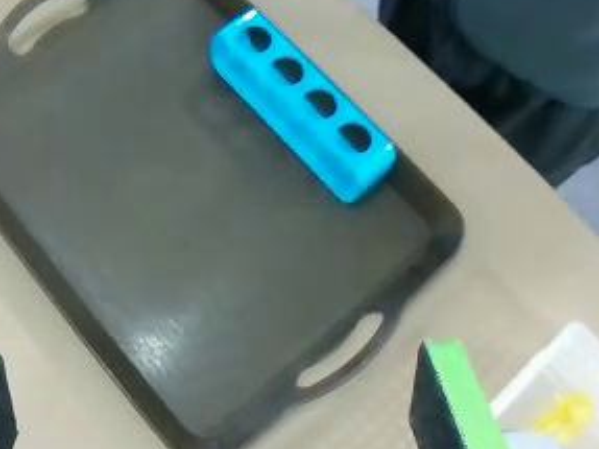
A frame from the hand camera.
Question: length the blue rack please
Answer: ~6.9 inches

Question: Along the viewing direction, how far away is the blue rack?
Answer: ~22.7 inches

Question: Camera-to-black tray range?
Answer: ~23.2 inches

